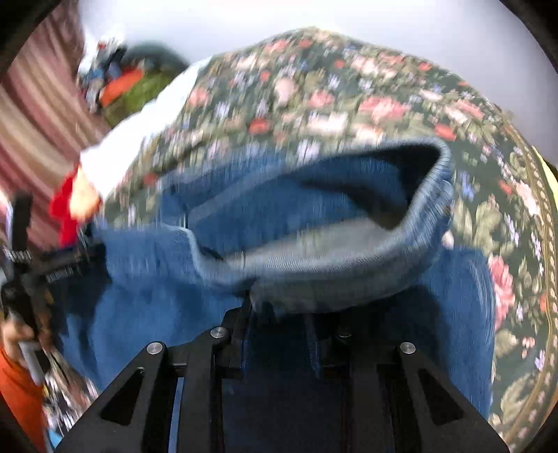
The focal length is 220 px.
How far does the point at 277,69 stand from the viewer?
308mm

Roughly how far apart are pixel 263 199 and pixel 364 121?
145 millimetres

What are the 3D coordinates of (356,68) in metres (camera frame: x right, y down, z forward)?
(0.144, -0.321, 0.302)

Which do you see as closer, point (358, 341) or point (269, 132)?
point (358, 341)

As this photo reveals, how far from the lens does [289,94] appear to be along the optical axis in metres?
0.32

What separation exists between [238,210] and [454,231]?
6.18 inches

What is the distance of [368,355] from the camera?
2.40 inches

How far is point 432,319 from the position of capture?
0.09 metres

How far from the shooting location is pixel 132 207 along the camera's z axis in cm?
26.7

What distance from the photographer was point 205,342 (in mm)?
68

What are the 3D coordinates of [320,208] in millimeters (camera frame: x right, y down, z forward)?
(22, -15, 122)

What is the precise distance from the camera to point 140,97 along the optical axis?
90.6cm

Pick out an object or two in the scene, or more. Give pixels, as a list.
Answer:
- gaping waistband (348, 268)

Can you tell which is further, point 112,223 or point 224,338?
point 112,223

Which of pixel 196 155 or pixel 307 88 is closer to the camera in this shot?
pixel 196 155

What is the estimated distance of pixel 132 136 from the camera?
1.228 ft

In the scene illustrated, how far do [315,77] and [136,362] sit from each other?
1.433 ft

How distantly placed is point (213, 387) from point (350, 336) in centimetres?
5.1
